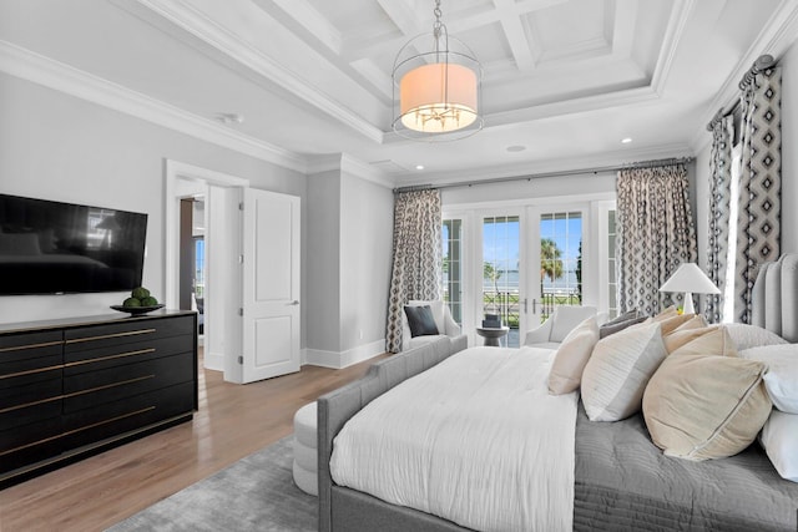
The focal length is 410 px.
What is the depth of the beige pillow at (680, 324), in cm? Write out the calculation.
Edges: (661, 328), (703, 318)
Physical size ~ 23.0 cm
Size in the image = sqrt((703 - 661)**2 + (328 - 318)**2) = 43 px
Distance = focal length * physical size / size in the image = 410 * 23.0 / 43 = 219.3 cm
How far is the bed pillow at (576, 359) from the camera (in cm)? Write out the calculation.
Edges: (593, 315), (560, 394)
Physical size ~ 42.2 cm
Size in the image = sqrt((593 - 560)**2 + (394 - 315)**2) = 86 px
Distance = focal length * physical size / size in the image = 410 * 42.2 / 86 = 201.2 cm
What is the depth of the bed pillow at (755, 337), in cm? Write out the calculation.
Edges: (723, 325), (786, 342)
Physical size ~ 30.3 cm
Size in the image = sqrt((786 - 723)**2 + (342 - 325)**2) = 65 px
Distance = focal length * physical size / size in the image = 410 * 30.3 / 65 = 191.1 cm
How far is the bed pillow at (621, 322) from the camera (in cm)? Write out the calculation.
Edges: (599, 337), (648, 316)
Physical size ~ 31.9 cm
Size in the image = sqrt((648 - 599)**2 + (337 - 316)**2) = 53 px
Distance = focal length * physical size / size in the image = 410 * 31.9 / 53 = 246.8 cm
